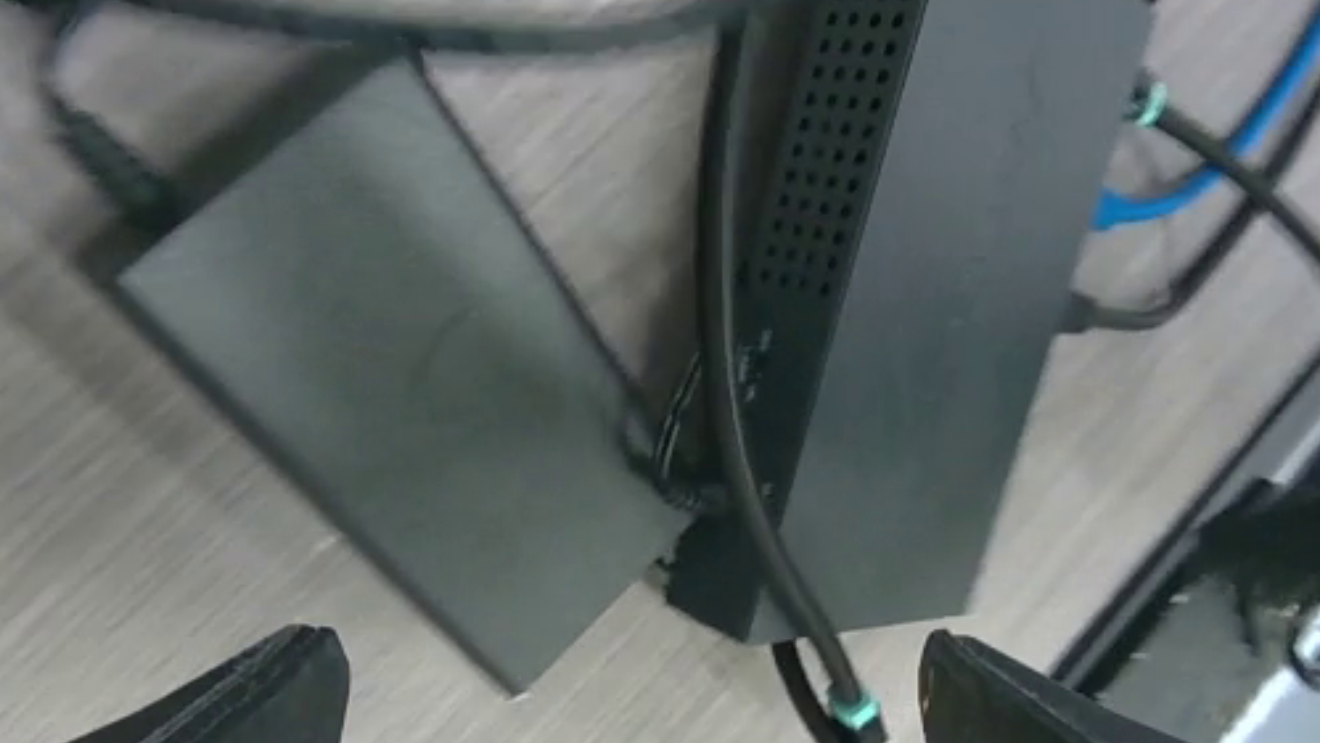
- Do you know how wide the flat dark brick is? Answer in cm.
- 5.4 cm
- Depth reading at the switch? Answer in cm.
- 23.3 cm
